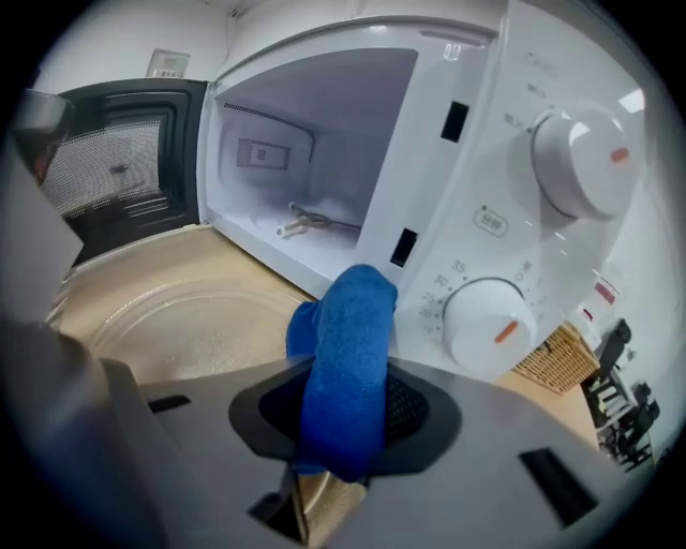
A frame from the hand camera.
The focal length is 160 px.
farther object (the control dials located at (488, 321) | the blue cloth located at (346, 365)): the blue cloth
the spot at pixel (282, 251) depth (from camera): 6.5 in
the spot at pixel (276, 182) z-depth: 13.2 in
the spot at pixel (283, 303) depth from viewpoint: 6.5 in
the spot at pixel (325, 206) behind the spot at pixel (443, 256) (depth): 12.3 in
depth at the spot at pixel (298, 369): 3.1 in
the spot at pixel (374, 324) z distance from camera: 3.5 in
